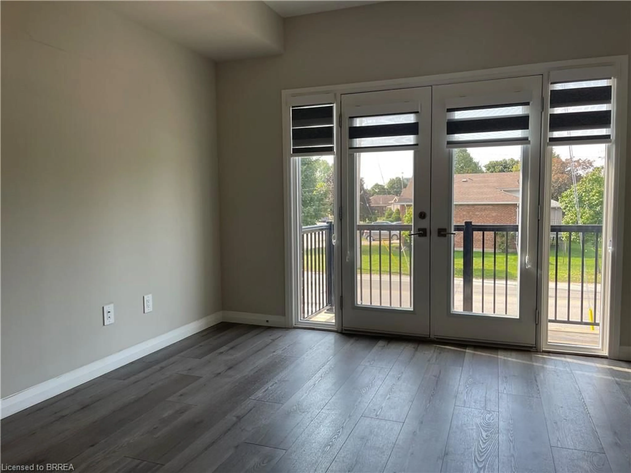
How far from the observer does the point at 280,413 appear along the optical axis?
2.40m

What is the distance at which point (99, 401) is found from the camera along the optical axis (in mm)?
2600

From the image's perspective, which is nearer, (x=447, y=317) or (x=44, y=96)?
(x=44, y=96)

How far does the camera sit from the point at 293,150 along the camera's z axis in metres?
3.95

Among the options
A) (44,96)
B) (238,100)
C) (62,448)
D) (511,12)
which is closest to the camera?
(62,448)

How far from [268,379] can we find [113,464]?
3.62 ft

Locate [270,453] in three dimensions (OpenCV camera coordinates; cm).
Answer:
(-20, 98, 202)

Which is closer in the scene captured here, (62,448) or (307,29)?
(62,448)

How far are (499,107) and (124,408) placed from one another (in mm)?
3220

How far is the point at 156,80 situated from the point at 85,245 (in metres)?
1.41

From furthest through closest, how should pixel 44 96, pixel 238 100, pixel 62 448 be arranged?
pixel 238 100
pixel 44 96
pixel 62 448

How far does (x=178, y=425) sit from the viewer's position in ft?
7.54

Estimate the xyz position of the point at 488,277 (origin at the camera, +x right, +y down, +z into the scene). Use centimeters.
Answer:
(137, 32, 353)

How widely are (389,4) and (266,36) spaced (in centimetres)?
102

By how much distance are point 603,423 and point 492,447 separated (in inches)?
27.0

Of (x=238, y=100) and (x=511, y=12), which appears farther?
(x=238, y=100)

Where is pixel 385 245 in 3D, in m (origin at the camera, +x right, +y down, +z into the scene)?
(0.60, 0.08, 3.79)

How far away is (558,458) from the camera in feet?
6.41

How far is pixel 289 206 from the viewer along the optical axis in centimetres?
398

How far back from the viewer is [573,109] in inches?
124

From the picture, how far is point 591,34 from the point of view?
3096 mm

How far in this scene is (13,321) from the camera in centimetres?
244

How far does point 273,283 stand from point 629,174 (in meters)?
2.89
